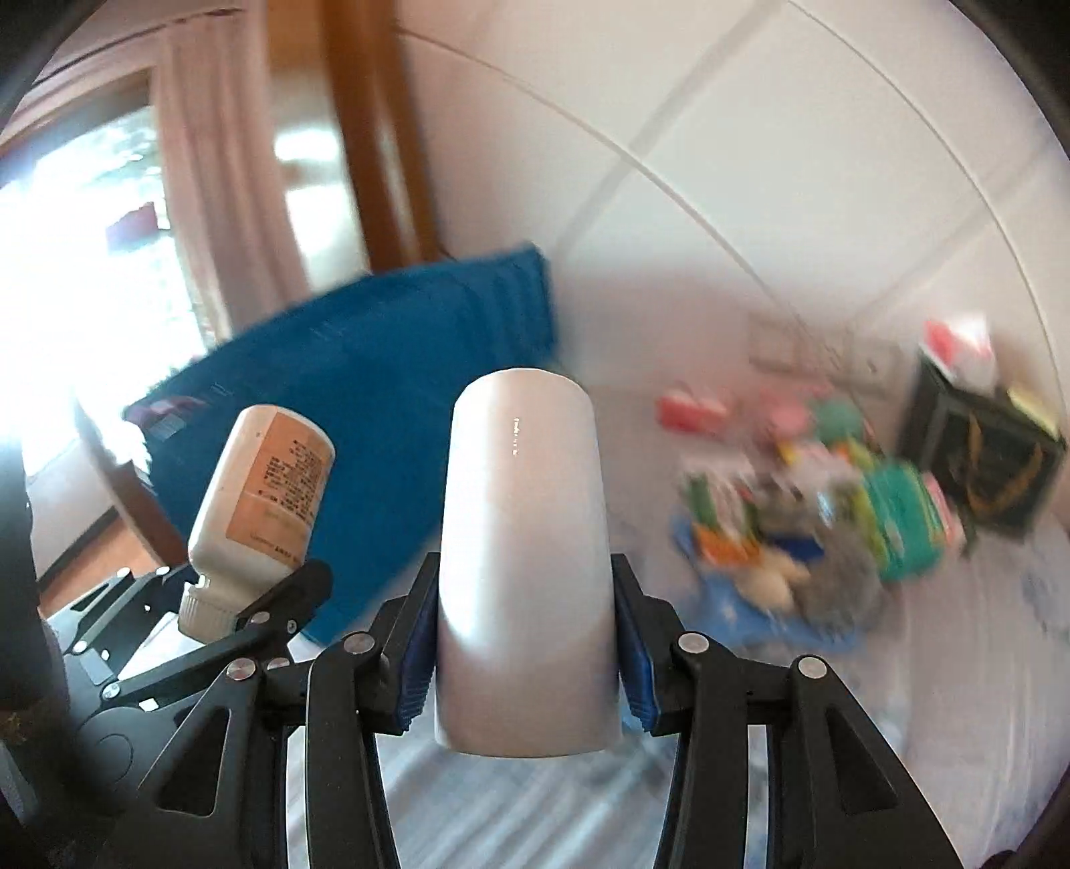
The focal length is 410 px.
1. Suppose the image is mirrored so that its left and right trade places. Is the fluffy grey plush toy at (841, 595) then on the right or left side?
Left.
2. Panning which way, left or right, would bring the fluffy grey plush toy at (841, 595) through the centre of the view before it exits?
Right.
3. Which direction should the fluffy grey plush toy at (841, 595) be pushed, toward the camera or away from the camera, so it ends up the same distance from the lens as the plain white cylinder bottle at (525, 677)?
Toward the camera.
